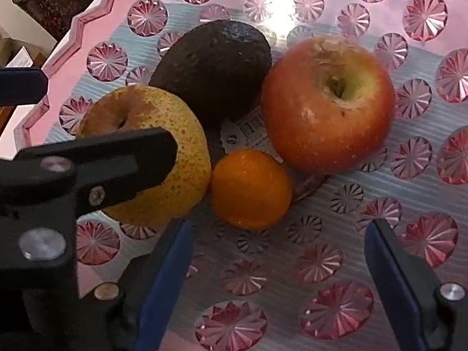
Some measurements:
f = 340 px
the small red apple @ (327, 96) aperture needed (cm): 6.3
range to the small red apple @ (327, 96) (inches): 5.5
